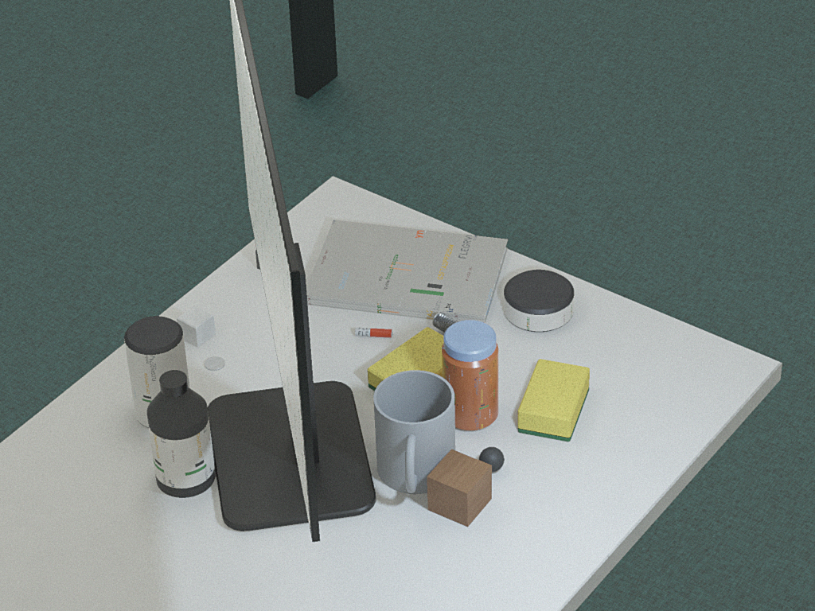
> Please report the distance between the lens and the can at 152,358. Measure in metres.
Roughly 2.45 m.
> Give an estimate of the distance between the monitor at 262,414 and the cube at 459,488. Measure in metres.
Roughly 0.28 m.
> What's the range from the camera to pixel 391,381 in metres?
Roughly 2.43 m.
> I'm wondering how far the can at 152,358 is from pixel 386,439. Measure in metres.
Roughly 0.28 m.
